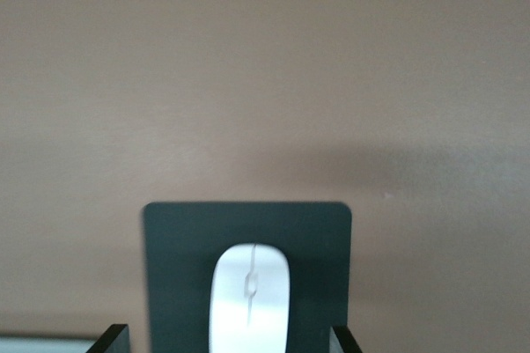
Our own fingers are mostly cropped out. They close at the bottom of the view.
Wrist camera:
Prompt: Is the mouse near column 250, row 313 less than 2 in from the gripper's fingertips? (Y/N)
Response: N

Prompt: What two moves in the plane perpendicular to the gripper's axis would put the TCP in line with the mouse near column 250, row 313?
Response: 0.4 in right, 0.8 in down

